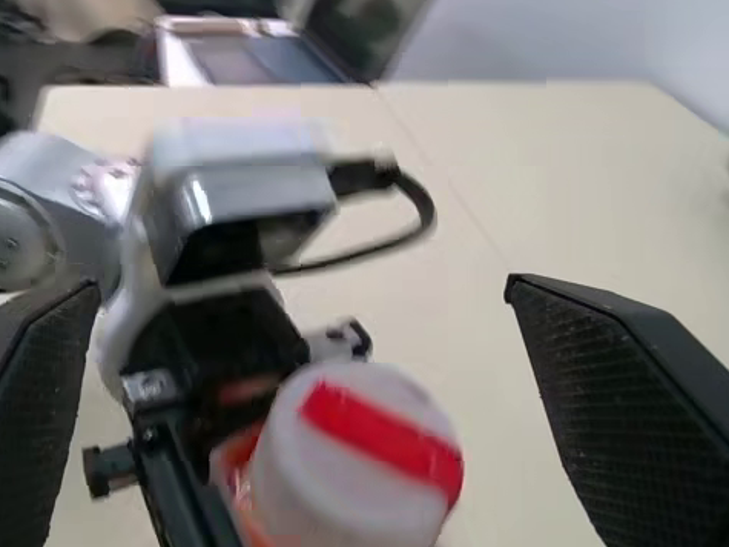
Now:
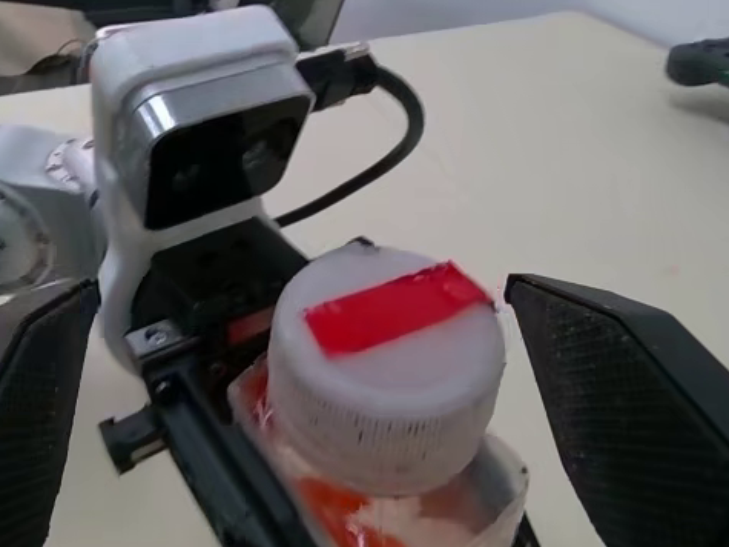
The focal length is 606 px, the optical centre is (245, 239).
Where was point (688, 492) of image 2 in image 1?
on the gripper
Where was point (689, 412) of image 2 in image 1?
on the gripper
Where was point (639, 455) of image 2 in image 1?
on the gripper
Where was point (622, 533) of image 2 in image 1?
on the gripper
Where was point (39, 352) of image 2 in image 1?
on the gripper
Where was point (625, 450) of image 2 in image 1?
on the gripper
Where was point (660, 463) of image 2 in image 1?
on the gripper
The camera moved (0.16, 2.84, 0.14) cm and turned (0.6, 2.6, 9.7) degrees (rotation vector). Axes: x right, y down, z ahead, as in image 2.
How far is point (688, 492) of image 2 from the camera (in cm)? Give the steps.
In image 1: it moves with the camera, so can't triangulate
Estimated depth ≈ 6.4 cm
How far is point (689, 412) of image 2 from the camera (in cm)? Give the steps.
In image 1: it moves with the camera, so can't triangulate
Estimated depth ≈ 6.3 cm
